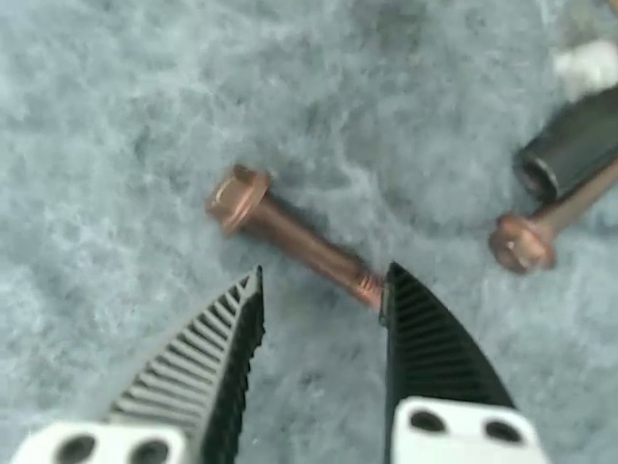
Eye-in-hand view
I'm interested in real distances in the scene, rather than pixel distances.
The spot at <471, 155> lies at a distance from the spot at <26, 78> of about 11.6 centimetres.
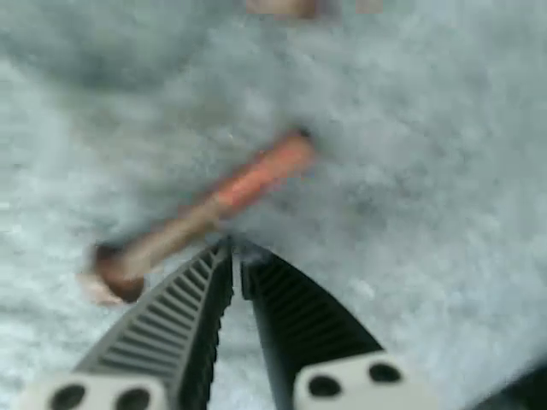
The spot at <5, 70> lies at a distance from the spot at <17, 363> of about 12.4 centimetres.
